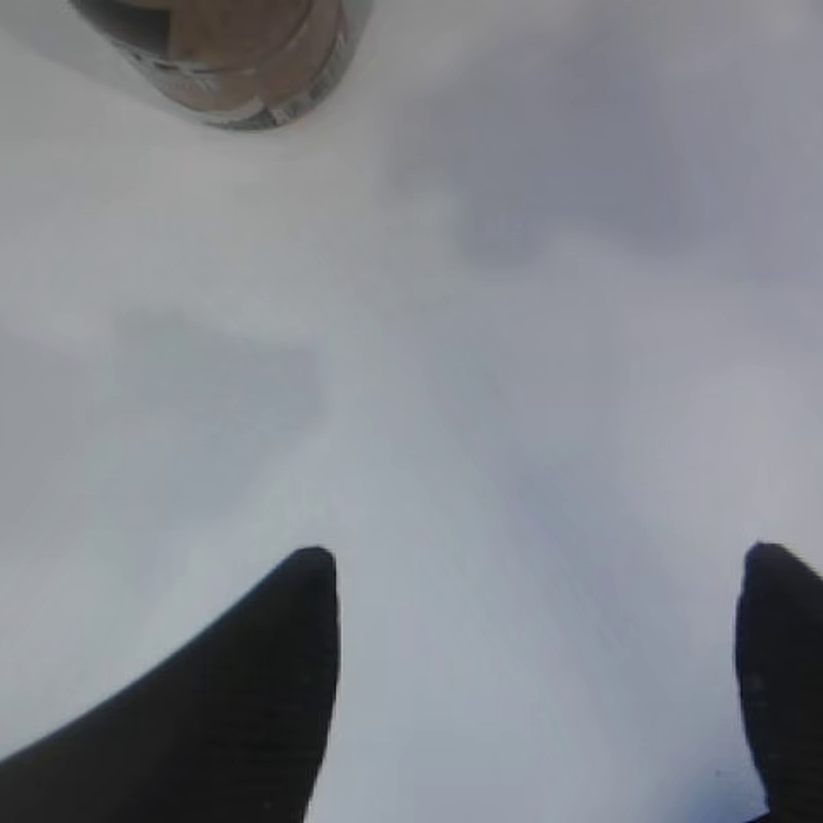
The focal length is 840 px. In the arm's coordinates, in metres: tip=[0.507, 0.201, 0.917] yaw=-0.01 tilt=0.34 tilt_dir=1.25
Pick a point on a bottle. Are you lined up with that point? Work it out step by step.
Bottle: pixel (246, 64)
Spot straight below the gripper: (482, 466)
Gap right in the image ≈ -0.058 m
Gap up in the image ≈ 0.101 m
Image right, in the arm's axes = (cos(yaw), sin(yaw)) = (cos(-0.01), sin(-0.01)) = (1.000, -0.010)
Image up, in the arm's axes = (-sin(yaw), cos(yaw)) = (0.010, 1.000)
Move = gap right × image right + gap up × image up = -0.058 × (1.000, -0.010) + 0.101 × (0.010, 1.000) = (-0.057, 0.102) m
Goal = tip + move = (0.507, 0.201) + (-0.057, 0.102) = (0.450, 0.303) m
Length of the move = √((-0.057)² + 0.102²) = 0.117 m
Lined up (within 0.02 m)? 0.117 ≥ 0.02, so no
